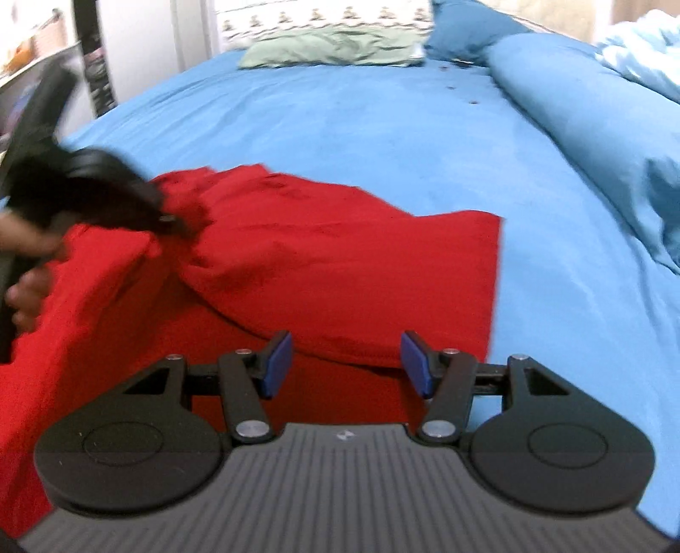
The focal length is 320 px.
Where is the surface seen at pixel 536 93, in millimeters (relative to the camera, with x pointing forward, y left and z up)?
(443, -355, 331)

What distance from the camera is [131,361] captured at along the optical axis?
0.498 ft

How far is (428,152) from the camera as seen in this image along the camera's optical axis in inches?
16.33

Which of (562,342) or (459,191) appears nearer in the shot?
(562,342)

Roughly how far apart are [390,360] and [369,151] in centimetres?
33.8

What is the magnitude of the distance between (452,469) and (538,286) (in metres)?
0.237

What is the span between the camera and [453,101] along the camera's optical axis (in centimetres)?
63.8

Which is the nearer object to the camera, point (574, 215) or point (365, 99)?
point (574, 215)

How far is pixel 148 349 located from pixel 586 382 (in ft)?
0.965

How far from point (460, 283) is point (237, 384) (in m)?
0.148

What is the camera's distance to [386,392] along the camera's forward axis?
14.2 cm

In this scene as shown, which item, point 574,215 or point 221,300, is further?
point 574,215

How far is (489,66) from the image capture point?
72.5 centimetres

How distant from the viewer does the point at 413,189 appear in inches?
13.39

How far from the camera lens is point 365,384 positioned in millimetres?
145

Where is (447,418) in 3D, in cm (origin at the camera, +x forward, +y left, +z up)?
(6.2, -2.2, -3.3)

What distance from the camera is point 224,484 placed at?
0.042m

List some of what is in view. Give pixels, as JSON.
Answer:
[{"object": "red garment", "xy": [340, 272]}]
